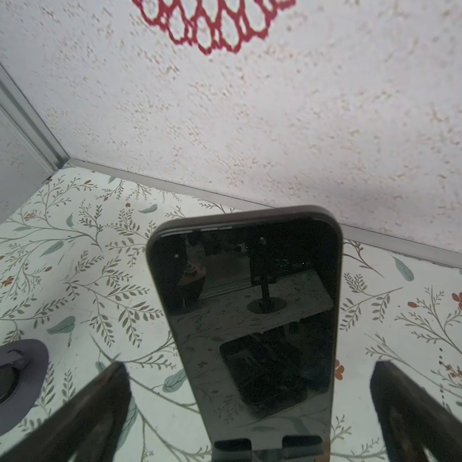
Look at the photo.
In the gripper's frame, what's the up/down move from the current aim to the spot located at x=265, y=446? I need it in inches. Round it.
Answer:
4 inches down
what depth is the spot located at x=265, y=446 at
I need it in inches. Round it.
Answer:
6 inches
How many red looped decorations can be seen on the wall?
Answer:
Just one.
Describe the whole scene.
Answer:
An upright object with a dark, glossy, reflective front stands on a surface covered in a leaf and branch pattern. Behind it is a pale, textured wall with a red looped decoration at the top. A rounded, dark purplish-grey item is partly visible at the left edge.
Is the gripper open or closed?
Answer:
The gripper is open, with its two fingers spread apart.
